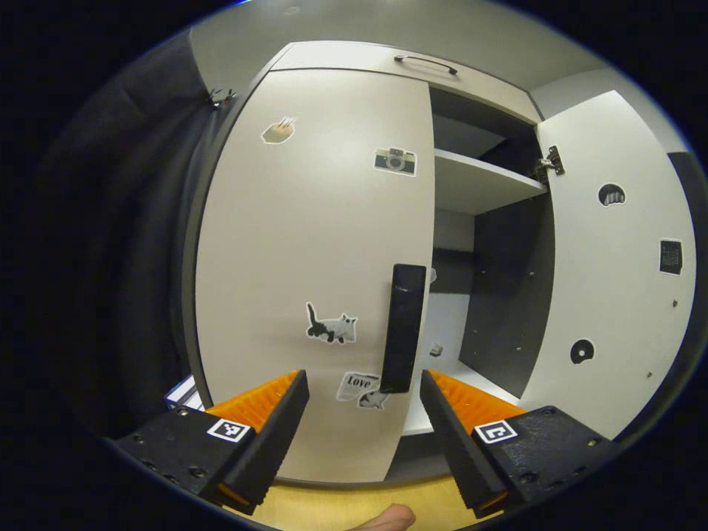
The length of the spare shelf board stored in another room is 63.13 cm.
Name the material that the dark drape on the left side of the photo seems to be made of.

Dark fabric

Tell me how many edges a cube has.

A cube has 12 edges.

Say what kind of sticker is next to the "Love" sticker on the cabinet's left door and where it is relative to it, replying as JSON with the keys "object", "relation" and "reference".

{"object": "cat sticker", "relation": "next to", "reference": "Love sticker"}

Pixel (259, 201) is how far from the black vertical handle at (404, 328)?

0.195 meters

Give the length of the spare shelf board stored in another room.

The spare shelf board is 63.13 cm long.

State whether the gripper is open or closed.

Open

